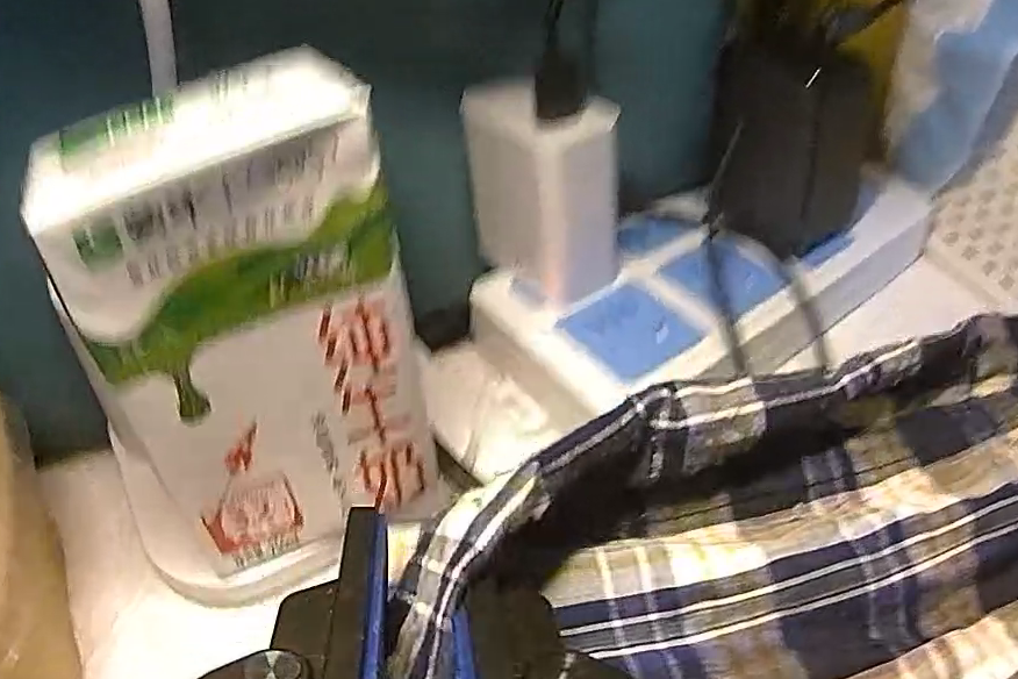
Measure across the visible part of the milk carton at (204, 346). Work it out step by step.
Physical span ≈ 6.6 cm
Endpoints: (93, 386), (402, 276)
Apparent span = √((402 − 93)² + (386 − 276)²) = 328 px
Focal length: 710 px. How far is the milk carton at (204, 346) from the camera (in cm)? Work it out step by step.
Distance = focal length × physical span ÷ apparent span = 710 × 6.6 ÷ 328 = 14.3 cm
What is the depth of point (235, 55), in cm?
16.4
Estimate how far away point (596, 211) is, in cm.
19.9
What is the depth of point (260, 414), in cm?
15.0
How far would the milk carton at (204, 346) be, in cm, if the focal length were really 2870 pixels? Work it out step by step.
Distance = focal length × physical span ÷ apparent span = 2870 × 6.6 ÷ 328 = 57.8 cm
